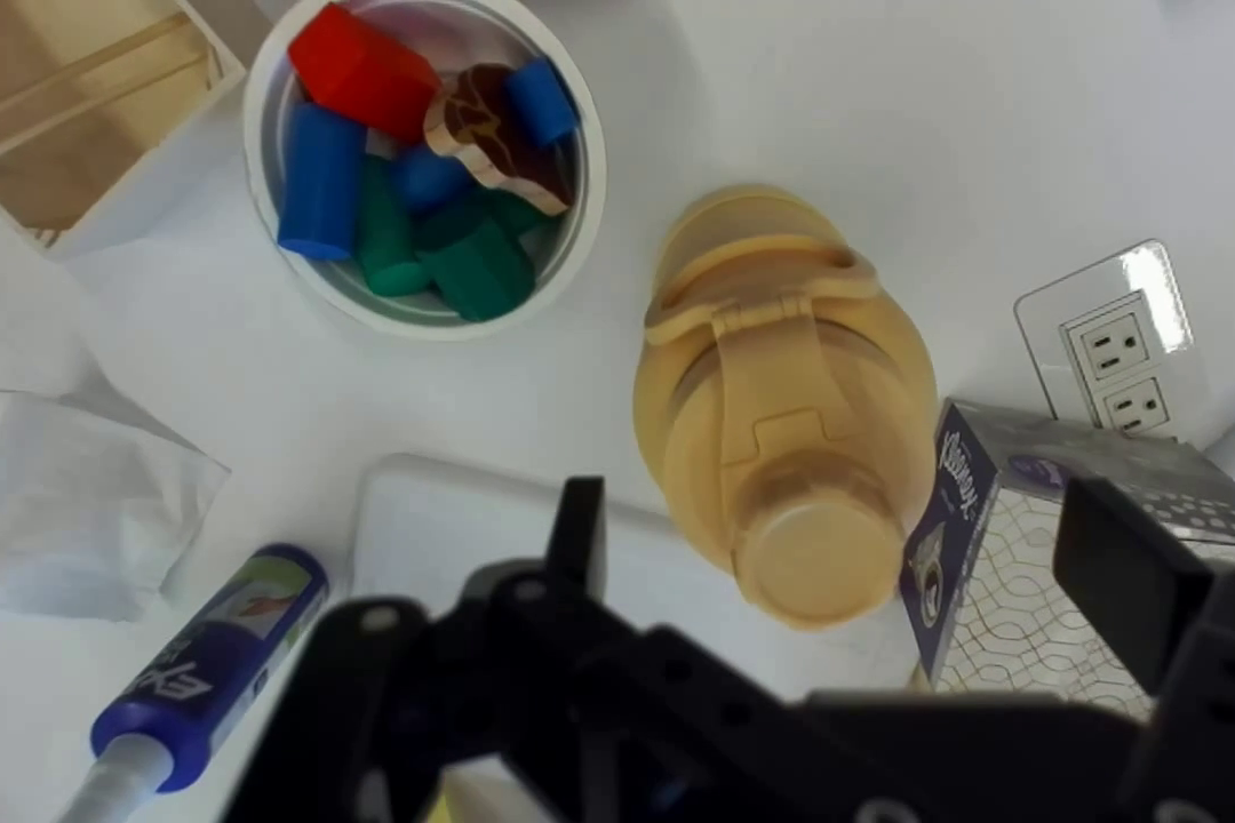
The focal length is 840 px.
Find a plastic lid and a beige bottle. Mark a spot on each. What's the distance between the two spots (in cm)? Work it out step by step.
Plastic lid: at (820, 546), depth ≈ 17.2 cm
Beige bottle: at (785, 381), depth ≈ 17.9 cm
Gap in the image plane ≈ 3.5 cm
Depth gap = 17.9 - 17.2 = 0.7 cm
Total distance = sqrt(gap in the image plane^2 + depth gap^2) = sqrt(3.5^2 + 0.7^2) = 3.6 cm
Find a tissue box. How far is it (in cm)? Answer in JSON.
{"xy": [1003, 632], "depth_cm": 36.1}
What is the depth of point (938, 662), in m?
0.377
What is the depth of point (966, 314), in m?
0.424
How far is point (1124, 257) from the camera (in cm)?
41.1
